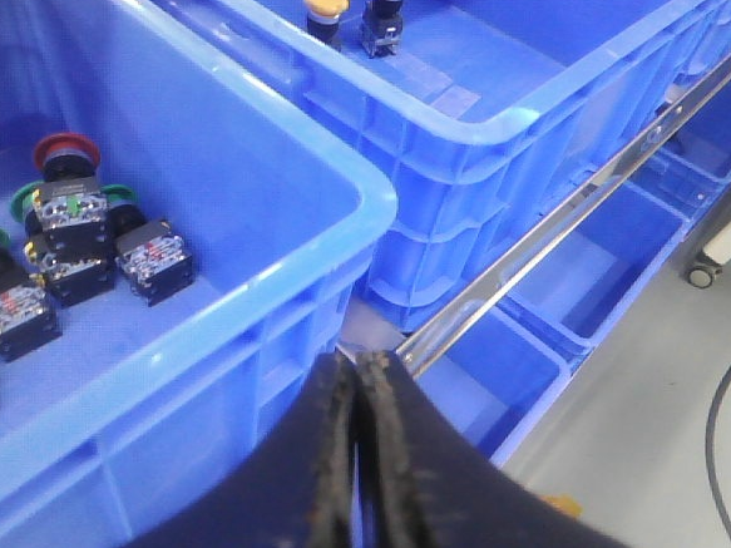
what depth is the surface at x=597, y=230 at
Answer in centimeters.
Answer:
133.5 cm
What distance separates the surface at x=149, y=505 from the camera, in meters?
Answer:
0.247 m
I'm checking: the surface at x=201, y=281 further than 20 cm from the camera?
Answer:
yes
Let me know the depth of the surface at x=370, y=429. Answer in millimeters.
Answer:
97 mm
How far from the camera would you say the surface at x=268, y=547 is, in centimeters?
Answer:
5.7 cm
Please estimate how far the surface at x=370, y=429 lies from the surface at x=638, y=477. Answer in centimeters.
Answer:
118.5 cm
